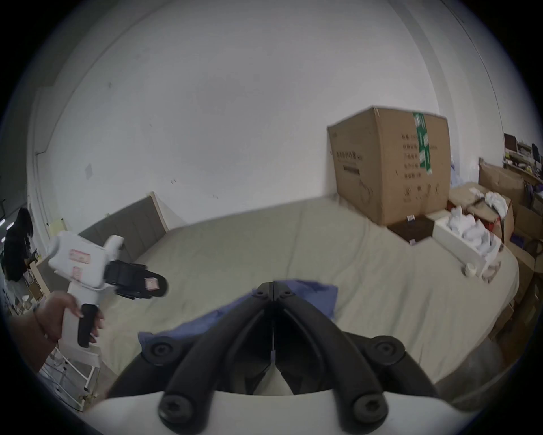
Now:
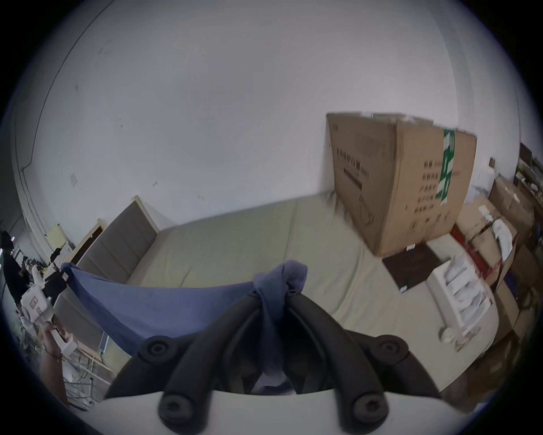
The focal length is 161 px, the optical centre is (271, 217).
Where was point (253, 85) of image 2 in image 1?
[270, 103]
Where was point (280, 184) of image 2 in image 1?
[290, 185]
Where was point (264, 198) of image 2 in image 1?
[274, 198]
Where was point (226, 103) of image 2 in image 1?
[248, 115]
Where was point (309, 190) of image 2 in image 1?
[314, 193]
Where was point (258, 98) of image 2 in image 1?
[274, 113]
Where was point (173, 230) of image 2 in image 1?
[182, 229]
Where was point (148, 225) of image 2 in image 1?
[159, 222]
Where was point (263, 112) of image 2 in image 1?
[277, 124]
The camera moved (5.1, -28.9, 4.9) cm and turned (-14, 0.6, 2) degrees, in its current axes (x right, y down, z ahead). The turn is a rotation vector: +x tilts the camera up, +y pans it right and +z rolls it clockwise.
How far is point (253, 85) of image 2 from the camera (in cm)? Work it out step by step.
In image 1: (270, 103)
Lens distortion: too large to triangulate
Depth ≈ 67.0 cm
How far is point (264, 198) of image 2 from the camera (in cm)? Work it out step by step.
In image 1: (274, 198)
Lens distortion: small
Corrected for the turn = (274, 198) rotated by (14, -0.6, -2) degrees = (271, 156)
Parallax in y = 156 - 198 = -42 px
Pixels from centre = 156 - 217 = -61 px
Depth = (focal length · move down - pixels from centre · move ahead) / parallax = (161 · (-28.9) - (-61) · 4.9) / (-42) = (-4652.9 - (-298.9)) / (-42) = -4354 / (-42) = 103.7 cm
